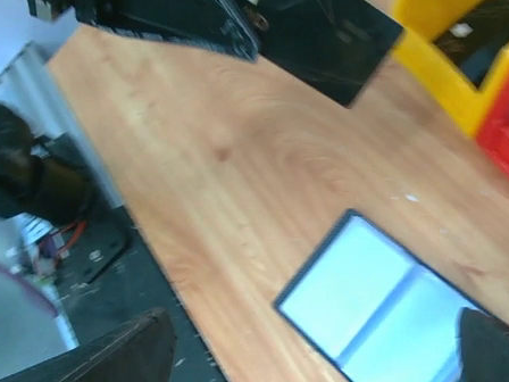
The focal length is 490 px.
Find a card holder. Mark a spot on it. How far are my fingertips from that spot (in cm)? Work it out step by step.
Where the fingertips would meet: pixel (297, 320), depth ≈ 14.9 cm
Card holder: pixel (366, 302), depth ≈ 36.7 cm
Ahead = object depth - fingertip depth = 36.7 - 14.9 = 21.8 cm
Right of the fingertips ≈ 4.3 cm
Down from the fingertips ≈ 1.3 cm
Total distance = sqrt(ahead^2 + right^2 + down^2) = sqrt(21.8^2 + 4.3^2 + 1.3^2) = 22.3 cm
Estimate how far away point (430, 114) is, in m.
0.39
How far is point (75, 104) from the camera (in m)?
0.60
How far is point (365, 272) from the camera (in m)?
0.37
